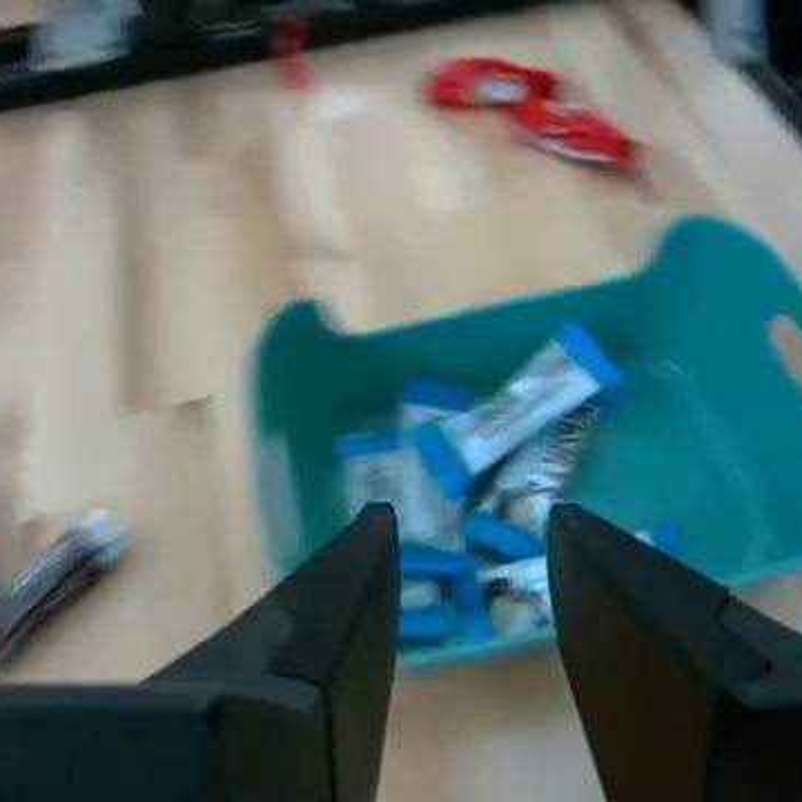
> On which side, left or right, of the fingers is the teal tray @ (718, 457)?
Right
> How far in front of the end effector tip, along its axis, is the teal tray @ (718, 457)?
0.187 m
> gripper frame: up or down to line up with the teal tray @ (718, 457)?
Down
